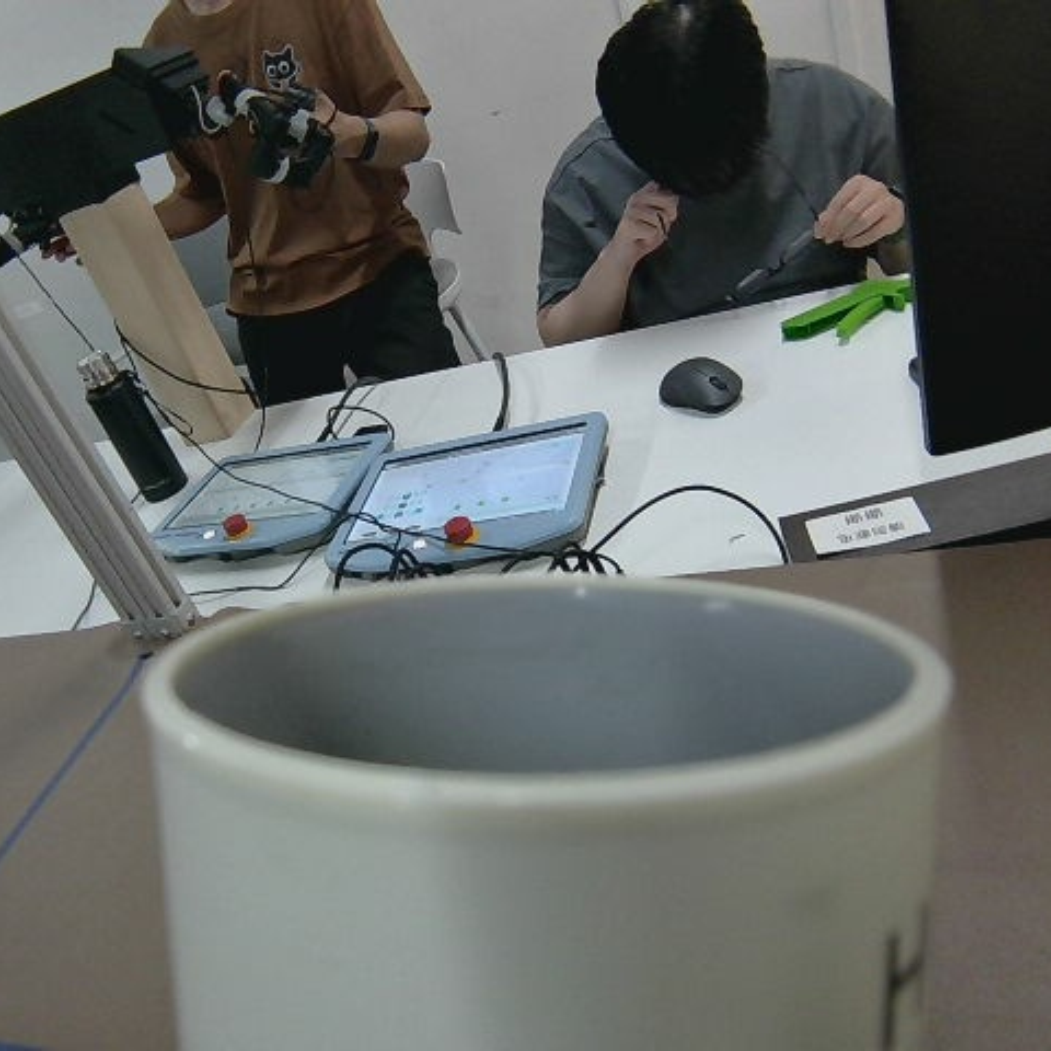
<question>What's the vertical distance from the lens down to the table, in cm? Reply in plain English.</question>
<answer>It's 45.6 cm up.</answer>
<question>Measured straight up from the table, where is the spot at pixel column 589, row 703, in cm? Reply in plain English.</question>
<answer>It's 35.3 cm up.</answer>
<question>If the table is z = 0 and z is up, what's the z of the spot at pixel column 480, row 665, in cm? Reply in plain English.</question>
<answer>It's 36.3 cm up.</answer>
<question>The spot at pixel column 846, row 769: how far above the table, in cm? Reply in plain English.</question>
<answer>It's 37.5 cm up.</answer>
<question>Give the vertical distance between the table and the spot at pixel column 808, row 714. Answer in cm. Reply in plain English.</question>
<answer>It's 34.7 cm up.</answer>
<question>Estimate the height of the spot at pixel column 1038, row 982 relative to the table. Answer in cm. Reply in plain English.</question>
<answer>It's 0.0 cm up.</answer>
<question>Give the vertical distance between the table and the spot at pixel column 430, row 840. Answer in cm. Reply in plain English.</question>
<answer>Its height is 39.6 cm.</answer>
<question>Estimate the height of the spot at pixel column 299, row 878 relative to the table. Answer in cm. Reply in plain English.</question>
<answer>Its height is 39.4 cm.</answer>
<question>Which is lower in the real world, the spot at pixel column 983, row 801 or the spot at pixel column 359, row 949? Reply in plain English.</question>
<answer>It's the spot at pixel column 983, row 801.</answer>
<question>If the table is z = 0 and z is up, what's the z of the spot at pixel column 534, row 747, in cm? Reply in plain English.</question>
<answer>It's 35.0 cm up.</answer>
